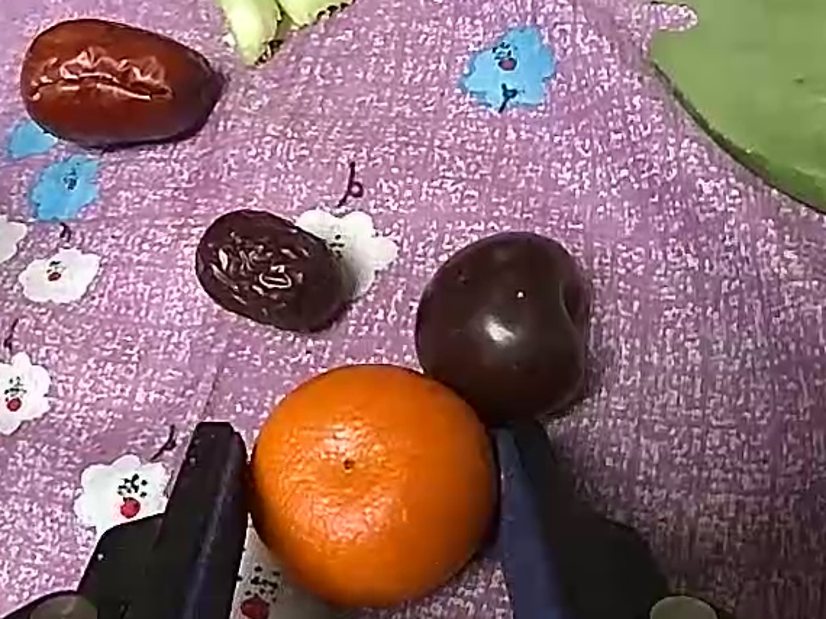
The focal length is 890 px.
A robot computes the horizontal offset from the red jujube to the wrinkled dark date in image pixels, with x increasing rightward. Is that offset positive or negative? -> positive
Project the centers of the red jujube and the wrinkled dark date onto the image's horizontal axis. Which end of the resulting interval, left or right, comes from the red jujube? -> left
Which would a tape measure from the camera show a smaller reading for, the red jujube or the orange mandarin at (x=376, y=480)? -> the orange mandarin
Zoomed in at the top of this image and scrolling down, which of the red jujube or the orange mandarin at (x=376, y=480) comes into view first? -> the red jujube
